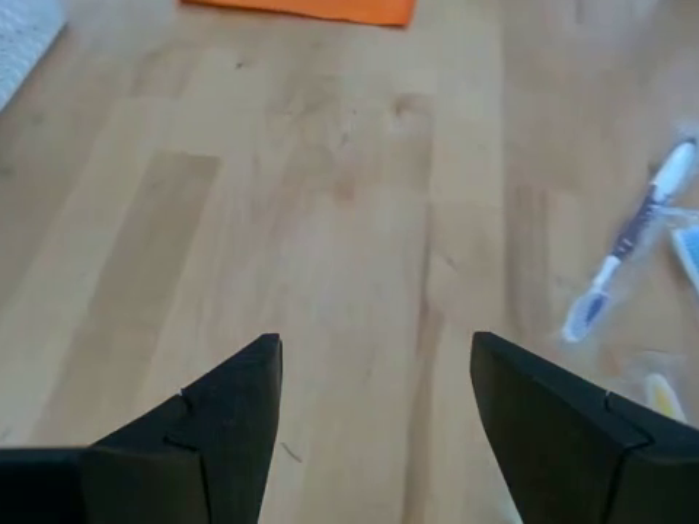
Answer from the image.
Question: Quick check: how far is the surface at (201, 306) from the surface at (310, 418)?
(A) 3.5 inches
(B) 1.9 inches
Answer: (A) 3.5 inches

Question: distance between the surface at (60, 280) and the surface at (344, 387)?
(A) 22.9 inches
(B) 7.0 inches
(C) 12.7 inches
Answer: (B) 7.0 inches

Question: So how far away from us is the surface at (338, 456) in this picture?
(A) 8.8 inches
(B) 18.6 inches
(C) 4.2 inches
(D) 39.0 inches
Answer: (A) 8.8 inches

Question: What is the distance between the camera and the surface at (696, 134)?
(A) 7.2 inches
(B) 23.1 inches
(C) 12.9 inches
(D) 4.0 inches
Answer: (C) 12.9 inches

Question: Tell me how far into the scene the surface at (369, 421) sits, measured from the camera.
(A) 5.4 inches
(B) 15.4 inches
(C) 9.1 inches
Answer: (C) 9.1 inches

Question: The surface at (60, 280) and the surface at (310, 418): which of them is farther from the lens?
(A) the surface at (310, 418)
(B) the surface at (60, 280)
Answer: (B) the surface at (60, 280)

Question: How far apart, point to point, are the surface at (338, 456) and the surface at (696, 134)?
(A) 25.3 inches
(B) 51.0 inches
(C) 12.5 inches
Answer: (C) 12.5 inches

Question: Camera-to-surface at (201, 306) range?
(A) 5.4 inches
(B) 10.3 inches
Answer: (B) 10.3 inches

